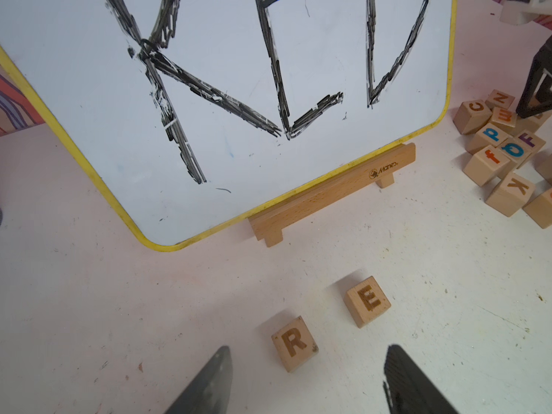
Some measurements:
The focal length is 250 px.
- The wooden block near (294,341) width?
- 2.9 cm.
